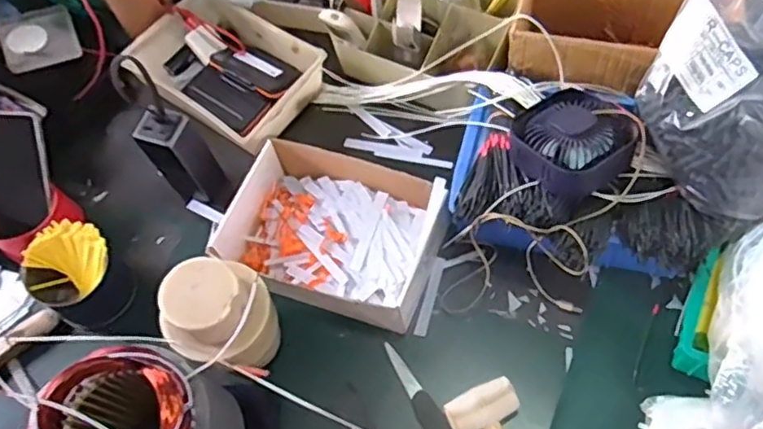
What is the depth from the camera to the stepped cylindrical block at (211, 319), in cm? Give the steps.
Opposite edges: (158, 312), (277, 312)
Real span across the line of sight ~ 12.7 cm
Span in pixels = 277 - 158 = 119 px
Focal length ~ 620 px
Depth = focal length * real span / span in pixels = 620 * 12.7 / 119 = 66.2 cm
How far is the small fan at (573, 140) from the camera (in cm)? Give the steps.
Opposite edges: (509, 147), (636, 147)
Real span across the line of sight ~ 14.0 cm
Span in pixels = 636 - 509 = 127 px
Depth = focal length * real span / span in pixels = 620 * 14.0 / 127 = 68.3 cm
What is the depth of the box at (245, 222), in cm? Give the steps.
Opposite edges: (235, 195), (434, 263)
Real span across the line of sight ~ 25.8 cm
Span in pixels = sqrt((434 - 235)**2 + (263 - 195)**2) = 210 px
Depth = focal length * real span / span in pixels = 620 * 25.8 / 210 = 76.2 cm
